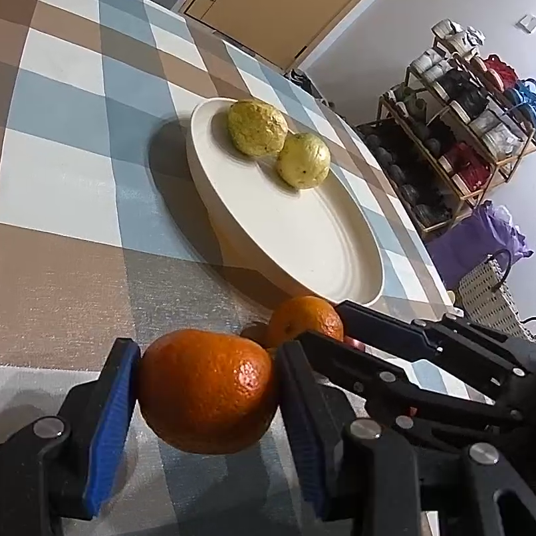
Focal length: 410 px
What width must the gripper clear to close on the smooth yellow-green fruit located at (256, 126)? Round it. 5 cm
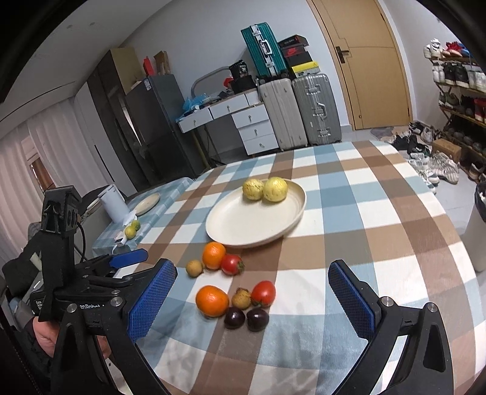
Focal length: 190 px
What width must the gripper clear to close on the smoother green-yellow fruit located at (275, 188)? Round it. 5 cm
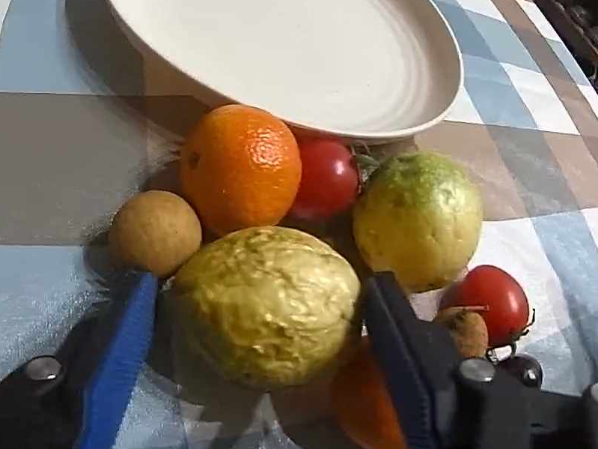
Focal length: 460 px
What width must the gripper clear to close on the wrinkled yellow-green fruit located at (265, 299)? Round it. 4 cm
